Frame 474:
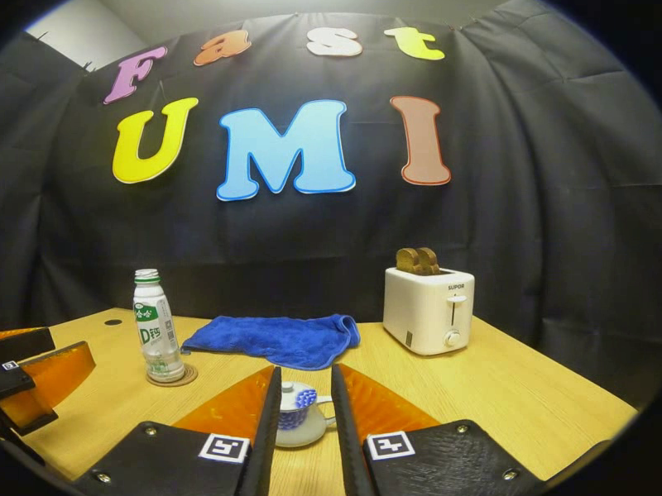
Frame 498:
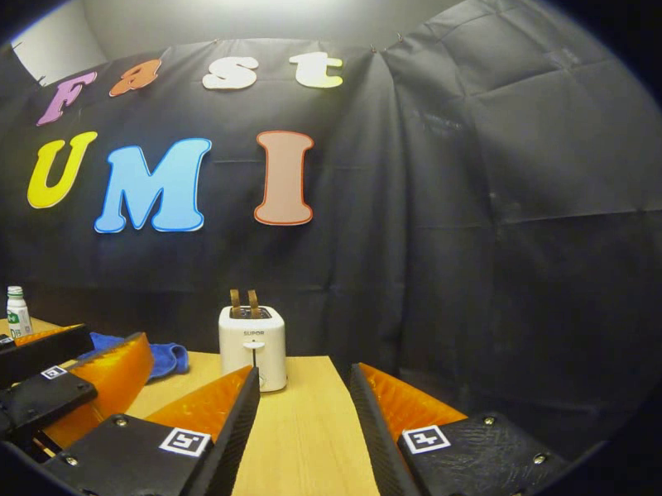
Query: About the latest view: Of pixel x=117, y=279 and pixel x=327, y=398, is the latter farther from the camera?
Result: Nope
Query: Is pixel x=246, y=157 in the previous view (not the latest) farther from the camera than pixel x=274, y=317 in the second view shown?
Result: Yep
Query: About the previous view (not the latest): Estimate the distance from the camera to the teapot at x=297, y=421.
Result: 19.2 centimetres
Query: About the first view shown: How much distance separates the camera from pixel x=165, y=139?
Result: 62.2 centimetres
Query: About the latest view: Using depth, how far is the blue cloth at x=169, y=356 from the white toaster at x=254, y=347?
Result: 24.4 centimetres
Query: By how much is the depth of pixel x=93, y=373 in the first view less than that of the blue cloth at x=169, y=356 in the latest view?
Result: 19.3 centimetres
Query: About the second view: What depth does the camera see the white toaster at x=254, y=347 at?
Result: 39.3 centimetres
